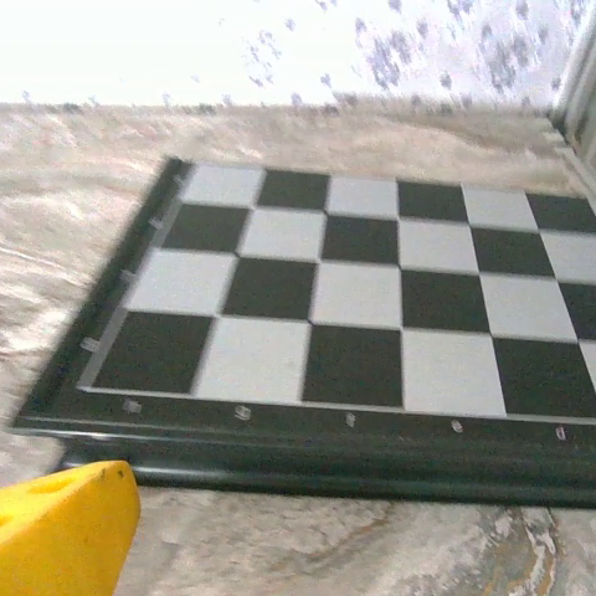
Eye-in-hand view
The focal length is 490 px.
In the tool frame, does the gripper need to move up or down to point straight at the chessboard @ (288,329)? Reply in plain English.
Move the gripper down.
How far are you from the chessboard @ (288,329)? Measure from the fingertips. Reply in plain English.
Around 12.0 cm to the chessboard.
